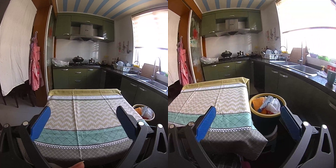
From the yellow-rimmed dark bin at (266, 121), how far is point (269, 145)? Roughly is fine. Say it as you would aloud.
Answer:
thirty-seven centimetres
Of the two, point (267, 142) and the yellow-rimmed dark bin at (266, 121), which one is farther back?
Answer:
point (267, 142)
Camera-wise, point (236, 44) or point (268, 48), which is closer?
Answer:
point (268, 48)
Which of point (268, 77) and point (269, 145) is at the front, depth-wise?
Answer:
point (269, 145)
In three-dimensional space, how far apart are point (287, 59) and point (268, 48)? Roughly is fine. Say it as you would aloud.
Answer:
eighty-six centimetres
